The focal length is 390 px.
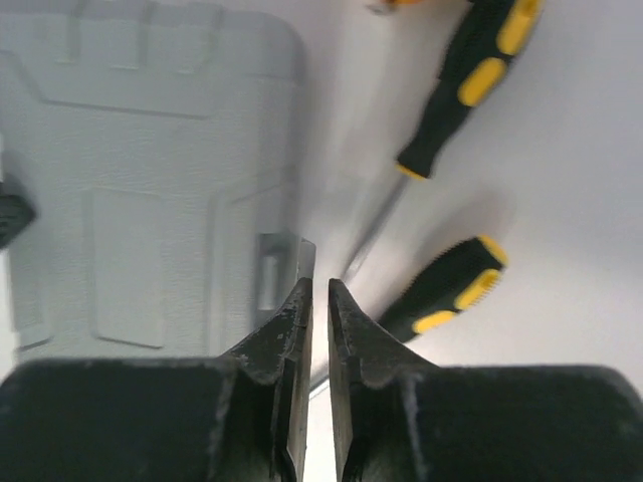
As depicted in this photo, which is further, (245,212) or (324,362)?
(324,362)

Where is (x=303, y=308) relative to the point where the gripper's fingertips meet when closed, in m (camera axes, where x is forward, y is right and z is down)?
(-0.039, -0.004, 0.002)

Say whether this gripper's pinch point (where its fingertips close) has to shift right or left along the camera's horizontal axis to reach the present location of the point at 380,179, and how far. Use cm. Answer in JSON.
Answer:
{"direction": "right", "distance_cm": 2.7}

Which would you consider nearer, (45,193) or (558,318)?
(45,193)

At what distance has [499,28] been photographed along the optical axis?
0.460ft

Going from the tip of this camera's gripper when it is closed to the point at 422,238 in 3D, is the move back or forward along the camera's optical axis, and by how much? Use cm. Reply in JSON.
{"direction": "forward", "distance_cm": 3.5}

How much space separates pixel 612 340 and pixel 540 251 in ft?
0.19

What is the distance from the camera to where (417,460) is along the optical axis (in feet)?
0.11

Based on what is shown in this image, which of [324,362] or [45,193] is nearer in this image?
[45,193]

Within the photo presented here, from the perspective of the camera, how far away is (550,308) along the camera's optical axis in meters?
0.18

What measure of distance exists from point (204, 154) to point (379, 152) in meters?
0.08

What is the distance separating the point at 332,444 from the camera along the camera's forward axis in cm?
21.5

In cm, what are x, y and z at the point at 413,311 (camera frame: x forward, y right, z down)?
(17.5, 4.0, 3.2)

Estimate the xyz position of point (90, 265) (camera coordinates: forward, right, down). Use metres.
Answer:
(0.158, -0.095, 0.010)

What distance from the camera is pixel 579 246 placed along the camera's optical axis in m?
0.18

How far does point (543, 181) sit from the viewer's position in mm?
173

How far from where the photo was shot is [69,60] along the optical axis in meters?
0.14

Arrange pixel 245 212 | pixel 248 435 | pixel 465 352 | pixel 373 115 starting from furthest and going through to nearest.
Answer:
pixel 465 352
pixel 373 115
pixel 245 212
pixel 248 435

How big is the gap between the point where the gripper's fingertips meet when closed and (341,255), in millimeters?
43

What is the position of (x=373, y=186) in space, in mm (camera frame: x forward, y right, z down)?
(182, 22, -25)

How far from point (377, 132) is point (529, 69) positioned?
6.8 centimetres

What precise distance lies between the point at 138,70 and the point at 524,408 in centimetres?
15.3

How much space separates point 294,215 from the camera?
0.19 meters

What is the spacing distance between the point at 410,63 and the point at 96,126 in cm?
12.8

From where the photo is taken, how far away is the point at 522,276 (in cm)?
18.3

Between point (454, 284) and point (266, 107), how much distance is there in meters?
0.10

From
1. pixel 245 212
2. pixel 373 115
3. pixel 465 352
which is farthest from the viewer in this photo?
pixel 465 352
